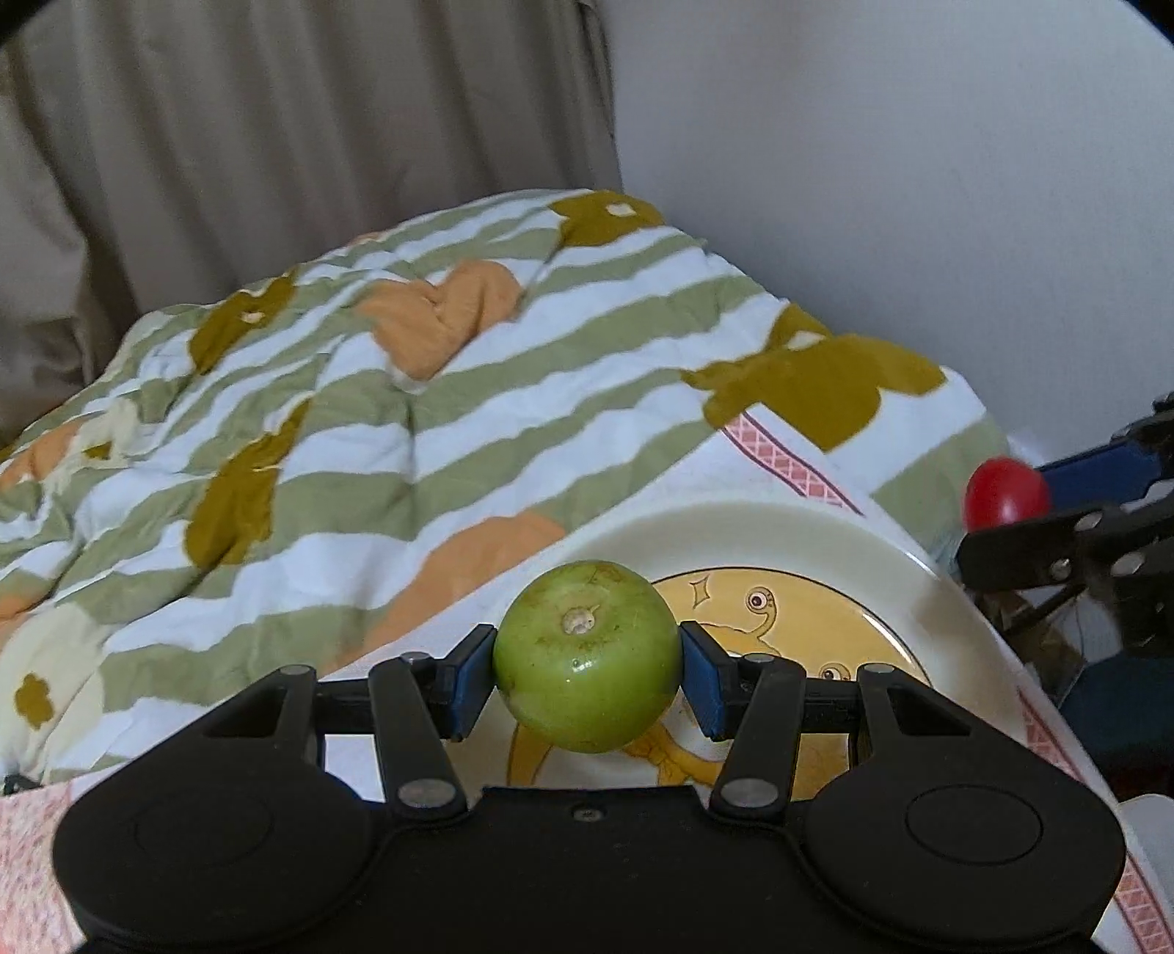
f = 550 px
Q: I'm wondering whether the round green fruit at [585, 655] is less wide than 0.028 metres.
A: No.
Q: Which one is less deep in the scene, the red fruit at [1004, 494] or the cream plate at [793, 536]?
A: The nearer one is the red fruit.
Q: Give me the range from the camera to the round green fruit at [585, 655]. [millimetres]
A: The depth is 124 millimetres.
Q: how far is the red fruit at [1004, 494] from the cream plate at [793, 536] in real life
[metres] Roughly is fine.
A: It's about 0.09 metres.
